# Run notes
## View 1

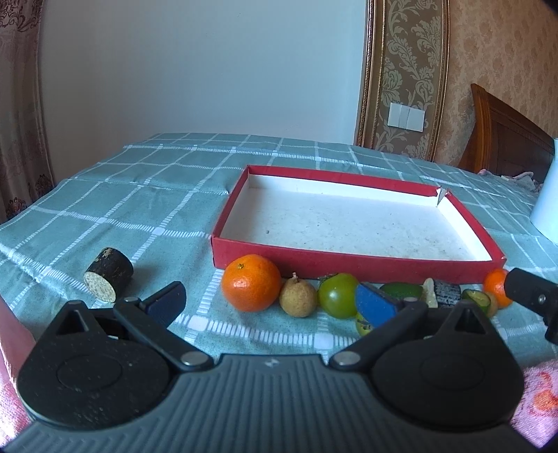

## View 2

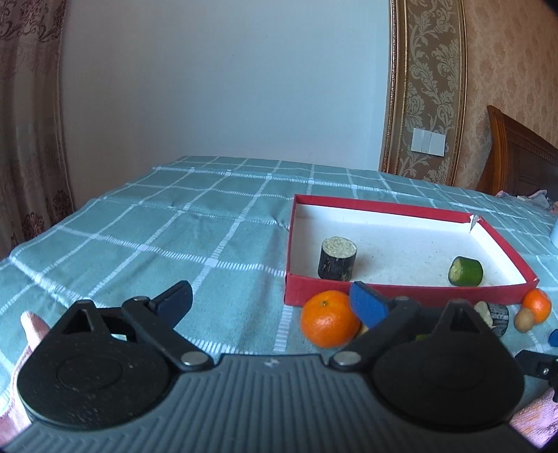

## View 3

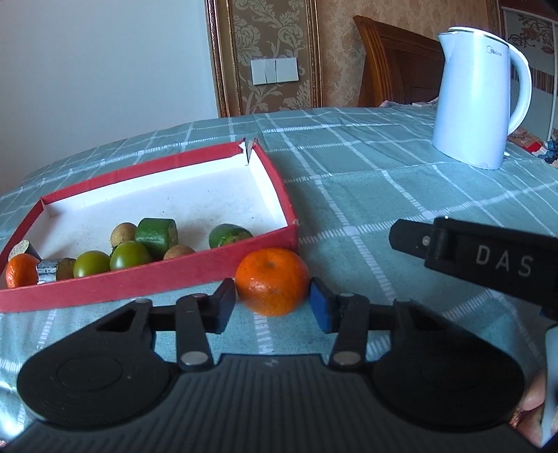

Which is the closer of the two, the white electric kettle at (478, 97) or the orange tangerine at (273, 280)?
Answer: the orange tangerine
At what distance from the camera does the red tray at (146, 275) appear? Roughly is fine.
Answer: around 150 millimetres
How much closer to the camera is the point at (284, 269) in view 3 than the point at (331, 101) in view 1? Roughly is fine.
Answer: 667 millimetres
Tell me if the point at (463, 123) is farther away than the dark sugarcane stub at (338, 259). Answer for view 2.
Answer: yes
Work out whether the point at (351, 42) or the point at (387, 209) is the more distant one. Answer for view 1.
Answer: the point at (351, 42)
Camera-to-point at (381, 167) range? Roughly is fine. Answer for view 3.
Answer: around 309 millimetres
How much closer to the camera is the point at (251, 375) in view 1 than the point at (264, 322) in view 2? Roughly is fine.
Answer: 138 millimetres
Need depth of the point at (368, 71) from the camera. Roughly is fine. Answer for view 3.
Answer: around 891 millimetres
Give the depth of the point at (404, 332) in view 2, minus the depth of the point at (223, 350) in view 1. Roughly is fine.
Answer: -79 millimetres
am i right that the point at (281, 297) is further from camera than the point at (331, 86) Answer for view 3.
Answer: no
